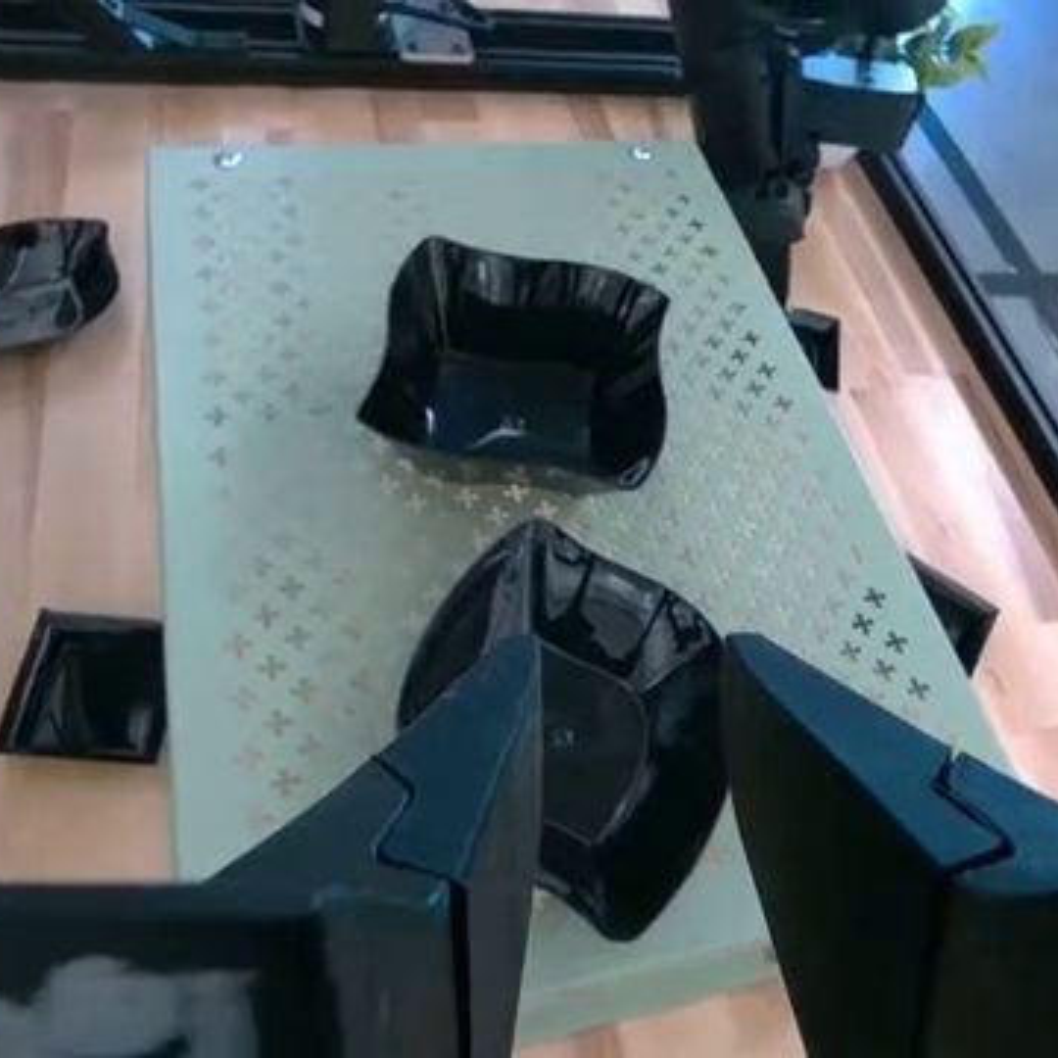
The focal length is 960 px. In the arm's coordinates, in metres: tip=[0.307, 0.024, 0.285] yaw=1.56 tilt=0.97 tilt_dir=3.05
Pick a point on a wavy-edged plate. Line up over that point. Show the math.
Wavy-edged plate: pixel (574, 721)
Spot straight below the gripper: (499, 1037)
Gap right in the picture ≈ 0.007 m
Gap up in the picture ≈ 0.052 m
Picture right, in the arm's axes = (cos(yaw), sin(yaw)) = (cos(1.56), sin(1.56)) = (0.011, 1.000)
Picture up, in the arm's axes = (-sin(yaw), cos(yaw)) = (-1.000, 0.011)
Move = gap right × picture right + gap up × picture up = 0.007 × (0.011, 1.000) + 0.052 × (-1.000, 0.011) = (-0.052, 0.008) m
Goal = tip + move = (0.307, 0.024) + (-0.052, 0.008) = (0.255, 0.032) m
Distance to move = √((-0.052)² + 0.008²) = 0.053 m
Lined up before the move (within 0.02 m)? 0.053 ≥ 0.02, so no
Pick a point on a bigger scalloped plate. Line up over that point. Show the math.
Bigger scalloped plate: pixel (515, 360)
Spot straight below the gripper: (499, 1037)
Gap right in the picture ≈ -0.011 m
Gap up in the picture ≈ 0.186 m
Picture right, in the arm's axes = (cos(yaw), sin(yaw)) = (cos(1.56), sin(1.56)) = (0.011, 1.000)
Picture up, in the arm's axes = (-sin(yaw), cos(yaw)) = (-1.000, 0.011)
Move = gap right × picture right + gap up × picture up = -0.011 × (0.011, 1.000) + 0.186 × (-1.000, 0.011) = (-0.186, -0.009) m
Goal = tip + move = (0.307, 0.024) + (-0.186, -0.009) = (0.121, 0.015) m
Distance to move = √((-0.186)² + (-0.009)²) = 0.186 m
Lined up before the move (within 0.02 m)? 0.186 ≥ 0.02, so no
